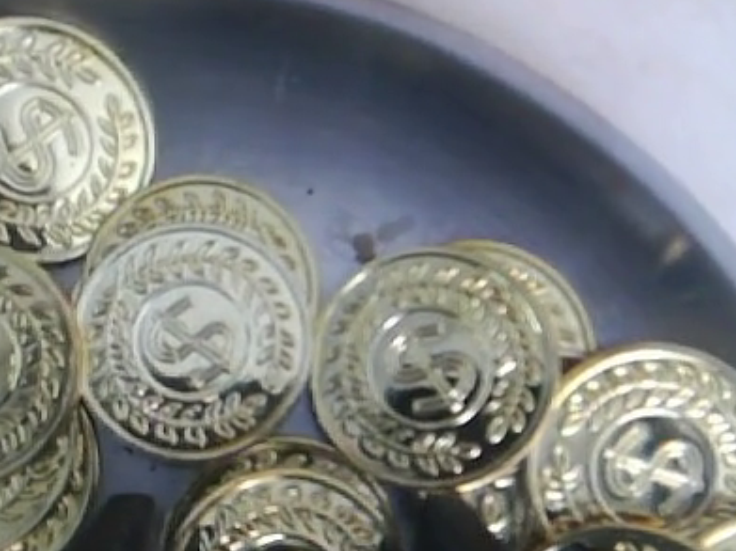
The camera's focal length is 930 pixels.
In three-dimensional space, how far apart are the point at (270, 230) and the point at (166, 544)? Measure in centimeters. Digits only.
4.7
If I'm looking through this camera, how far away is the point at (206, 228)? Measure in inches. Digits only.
5.2
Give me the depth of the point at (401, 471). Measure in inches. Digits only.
5.1
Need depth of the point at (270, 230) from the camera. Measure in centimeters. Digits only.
13.4
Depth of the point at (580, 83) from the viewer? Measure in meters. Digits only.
0.151
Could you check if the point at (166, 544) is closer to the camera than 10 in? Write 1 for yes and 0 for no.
1
